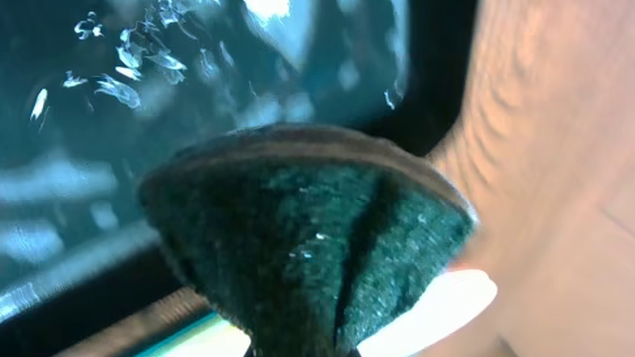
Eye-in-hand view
Can you tell how far the dark green sponge at (312,256) is from the camera? Reply in plain English.
The estimated depth of the dark green sponge at (312,256) from the camera is 2.7 in.

What depth does the camera see the point at (358,208) at? Reply in plain English.
Relative to the camera, the point at (358,208) sits at a depth of 2.9 in.

Tell me the distance from the viewpoint to the point at (67,260). Reply in plain English.
The camera sees the point at (67,260) at a depth of 7.4 in.

Kindly provide the distance between the point at (358,208) and the dark green sponge at (312,256). Reply in plain English.
Measured point to point, the point at (358,208) and the dark green sponge at (312,256) are 0.5 in apart.

